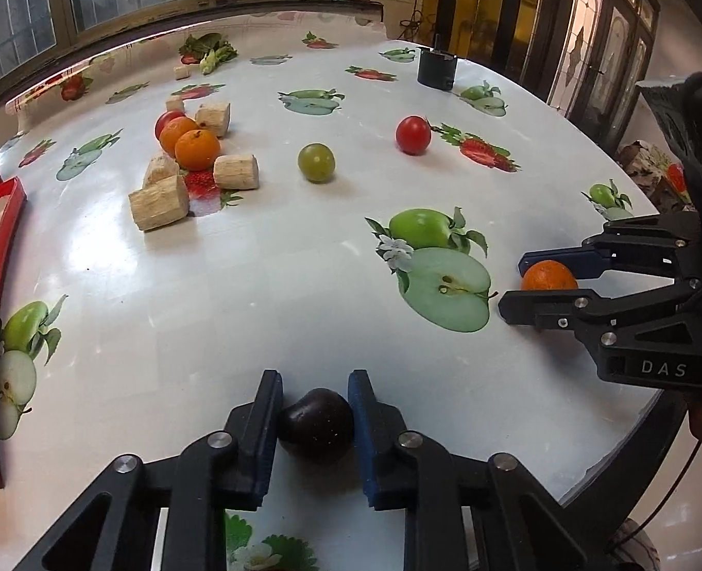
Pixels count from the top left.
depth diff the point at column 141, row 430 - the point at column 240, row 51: -390mm
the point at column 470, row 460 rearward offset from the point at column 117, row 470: 22mm
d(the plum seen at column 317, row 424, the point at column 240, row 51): 690mm
